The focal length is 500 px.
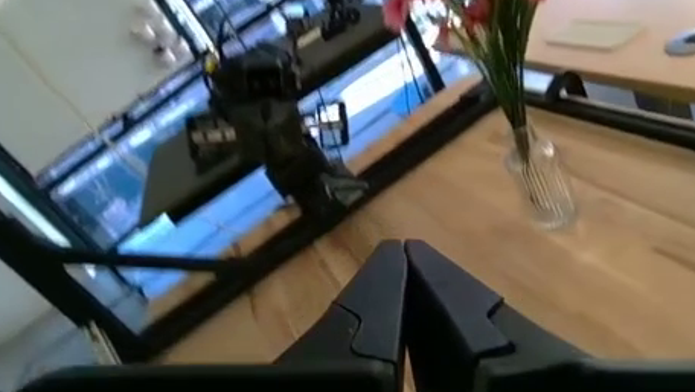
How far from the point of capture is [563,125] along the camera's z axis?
2.317 feet

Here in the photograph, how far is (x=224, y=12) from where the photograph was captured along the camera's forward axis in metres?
3.225

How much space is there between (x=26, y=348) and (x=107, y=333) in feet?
10.127

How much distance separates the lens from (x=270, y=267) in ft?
2.634

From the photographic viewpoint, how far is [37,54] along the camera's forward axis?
2.674 meters

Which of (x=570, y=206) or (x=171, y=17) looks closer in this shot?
(x=570, y=206)

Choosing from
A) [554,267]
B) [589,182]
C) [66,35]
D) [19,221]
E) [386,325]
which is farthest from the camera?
[66,35]

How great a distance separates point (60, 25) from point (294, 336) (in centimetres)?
276.0

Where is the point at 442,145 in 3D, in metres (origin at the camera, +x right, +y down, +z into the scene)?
(0.163, -0.086, 0.837)

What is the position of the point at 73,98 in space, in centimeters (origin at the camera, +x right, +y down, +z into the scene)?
(-155.6, -55.6, 282.3)

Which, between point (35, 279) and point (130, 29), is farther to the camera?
point (130, 29)

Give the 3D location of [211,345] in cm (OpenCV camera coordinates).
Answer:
(-19.8, 21.7, 73.4)

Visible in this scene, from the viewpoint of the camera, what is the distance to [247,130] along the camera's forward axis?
0.551 m

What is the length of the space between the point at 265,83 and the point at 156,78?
2684 millimetres

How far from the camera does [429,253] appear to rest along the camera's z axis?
0.320 ft

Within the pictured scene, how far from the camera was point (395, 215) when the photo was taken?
75.2cm

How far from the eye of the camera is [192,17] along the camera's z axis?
3148 mm

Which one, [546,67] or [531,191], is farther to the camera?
[546,67]

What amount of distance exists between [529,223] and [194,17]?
3074 mm

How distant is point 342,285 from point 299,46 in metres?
0.824

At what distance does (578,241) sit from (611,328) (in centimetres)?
11.7

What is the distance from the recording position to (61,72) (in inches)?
108.41

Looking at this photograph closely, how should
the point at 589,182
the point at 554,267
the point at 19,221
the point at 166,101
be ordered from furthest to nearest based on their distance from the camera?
1. the point at 166,101
2. the point at 19,221
3. the point at 589,182
4. the point at 554,267
